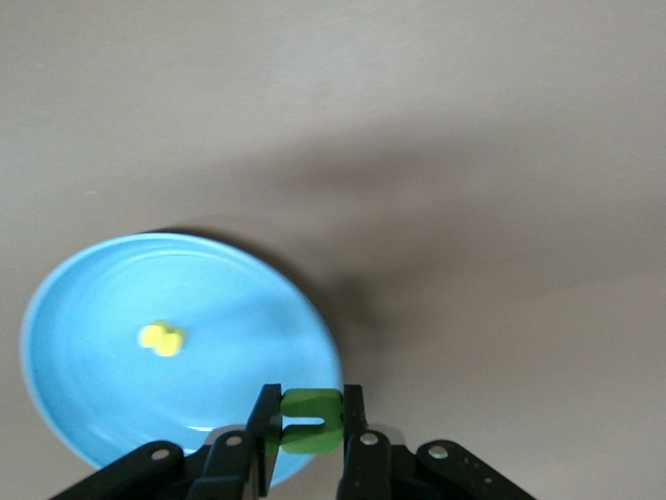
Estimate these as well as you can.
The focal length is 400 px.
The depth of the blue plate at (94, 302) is 9.9 inches.
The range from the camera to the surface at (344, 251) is 9.7 inches.
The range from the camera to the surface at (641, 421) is 11.2 inches.
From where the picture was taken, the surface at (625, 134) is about 8.7 inches away.
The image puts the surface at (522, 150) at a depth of 8.9 inches.
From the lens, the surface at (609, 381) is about 10.8 inches away.
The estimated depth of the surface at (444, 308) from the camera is 10.2 inches.
